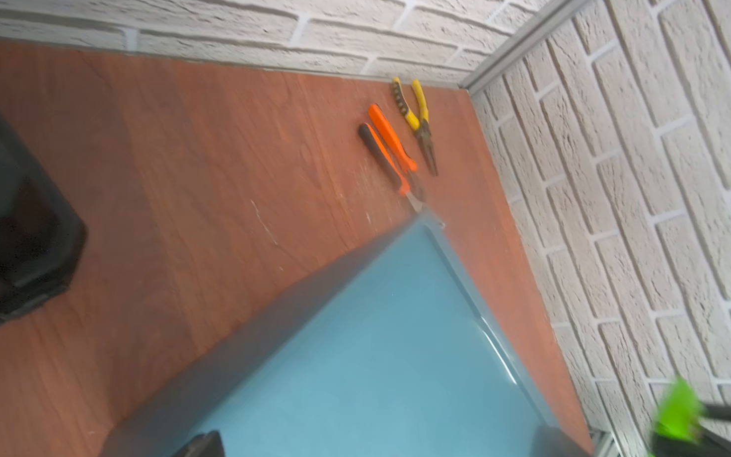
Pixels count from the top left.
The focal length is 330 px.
From this vantage point, how far off is the point at column 376, row 228?
About 470 millimeters
What's the distance to the point at column 563, row 343 from the camera position?
About 670 millimeters
What's the camera's distance to the point at column 727, row 352?
About 475 millimeters
Please tell me the depth of the point at column 433, row 116 as seen from the camera.
About 610 millimeters
